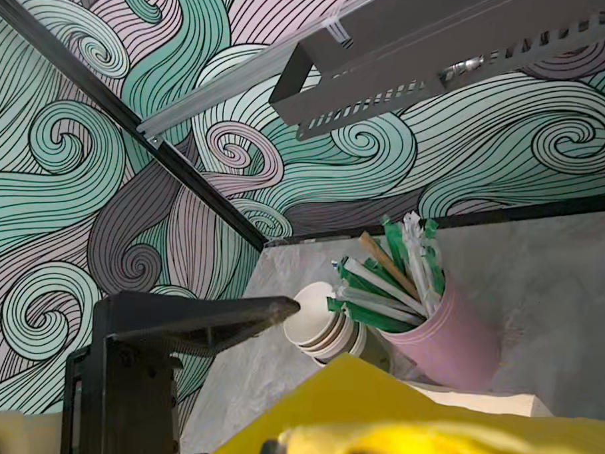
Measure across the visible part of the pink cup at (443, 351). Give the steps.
Real size ≈ 9.0 cm
Edges: (421, 370), (480, 322)
Apparent size = sqrt((480 - 421)^2 + (370 - 322)^2) = 76 px
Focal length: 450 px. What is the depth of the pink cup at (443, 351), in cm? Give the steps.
Distance from the camera = focal length * real size / apparent size = 450 * 9.0 / 76 = 53.3 cm
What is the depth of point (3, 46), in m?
0.81
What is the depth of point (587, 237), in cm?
60.4
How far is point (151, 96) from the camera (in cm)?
87.5
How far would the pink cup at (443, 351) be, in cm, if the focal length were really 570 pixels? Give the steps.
Distance from the camera = focal length * real size / apparent size = 570 * 9.0 / 76 = 67.5 cm
